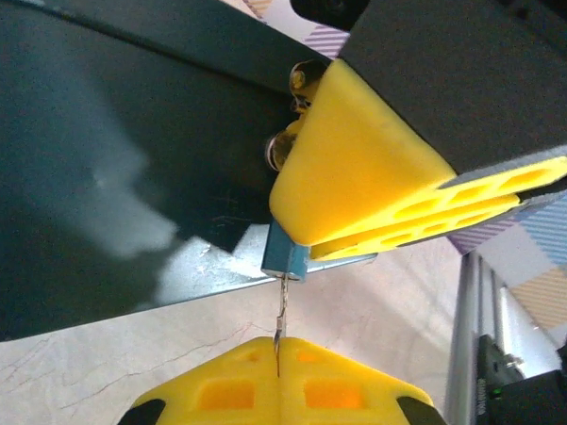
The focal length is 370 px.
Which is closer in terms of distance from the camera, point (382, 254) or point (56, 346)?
point (56, 346)

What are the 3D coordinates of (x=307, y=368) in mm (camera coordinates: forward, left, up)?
(73, -5, -31)

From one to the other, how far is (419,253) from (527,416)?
0.19 metres

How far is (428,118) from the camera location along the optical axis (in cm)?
6.5

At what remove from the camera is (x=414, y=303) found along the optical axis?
1.188ft

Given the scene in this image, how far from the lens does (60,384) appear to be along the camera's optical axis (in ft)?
0.46

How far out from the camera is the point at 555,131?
0.06 metres

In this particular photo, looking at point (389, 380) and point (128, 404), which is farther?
point (128, 404)

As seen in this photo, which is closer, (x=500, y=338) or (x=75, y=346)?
(x=75, y=346)

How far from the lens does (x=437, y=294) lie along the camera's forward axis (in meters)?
0.41

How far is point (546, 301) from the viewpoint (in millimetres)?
582

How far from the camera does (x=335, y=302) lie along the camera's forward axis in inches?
11.10

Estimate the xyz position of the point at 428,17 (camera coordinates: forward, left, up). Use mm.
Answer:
(62, -24, 32)

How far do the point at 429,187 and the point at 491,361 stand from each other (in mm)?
396

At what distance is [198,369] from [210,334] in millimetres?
129

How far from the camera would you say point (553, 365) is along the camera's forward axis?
52.5 centimetres

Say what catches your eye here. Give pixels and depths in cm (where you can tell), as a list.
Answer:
- dark wall (103, 152)
- padlock (286, 261): 9.3 cm
- key (281, 317)
- metal rail (471, 350): 38.7 cm

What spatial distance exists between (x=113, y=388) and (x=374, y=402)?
0.13 m
